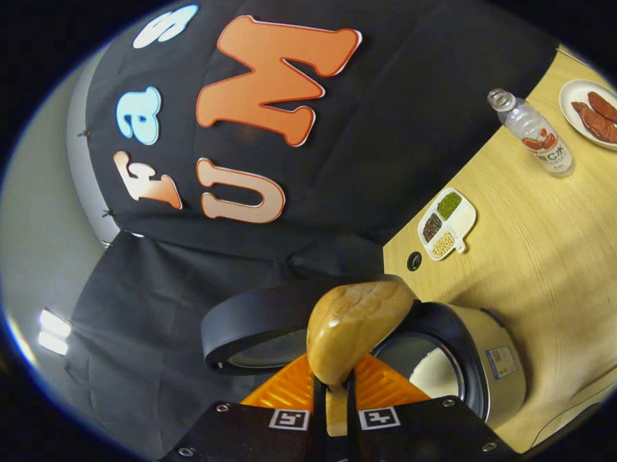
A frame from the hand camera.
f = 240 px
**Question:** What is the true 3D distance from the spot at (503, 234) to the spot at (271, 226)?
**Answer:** 61.5 centimeters.

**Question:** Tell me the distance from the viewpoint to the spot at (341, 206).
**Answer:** 62.0 centimeters.

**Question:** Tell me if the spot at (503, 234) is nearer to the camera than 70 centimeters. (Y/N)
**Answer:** Y.

